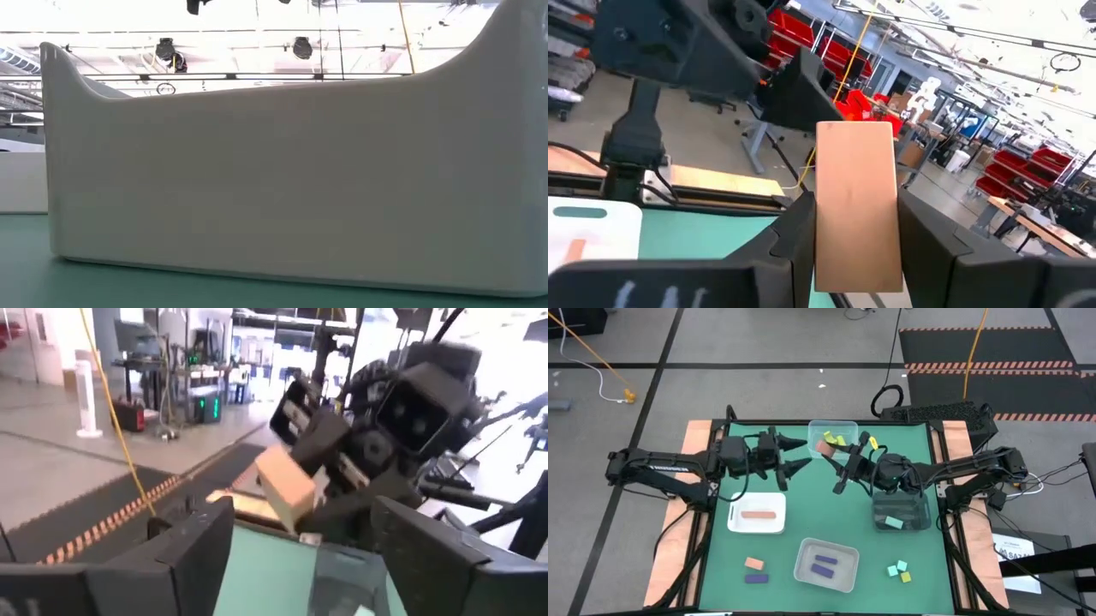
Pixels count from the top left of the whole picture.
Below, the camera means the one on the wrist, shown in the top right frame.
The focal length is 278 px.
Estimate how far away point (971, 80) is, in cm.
511.5
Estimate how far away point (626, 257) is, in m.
0.401
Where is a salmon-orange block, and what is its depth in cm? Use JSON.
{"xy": [857, 201], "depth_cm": 9.8}
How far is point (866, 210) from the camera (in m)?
0.097
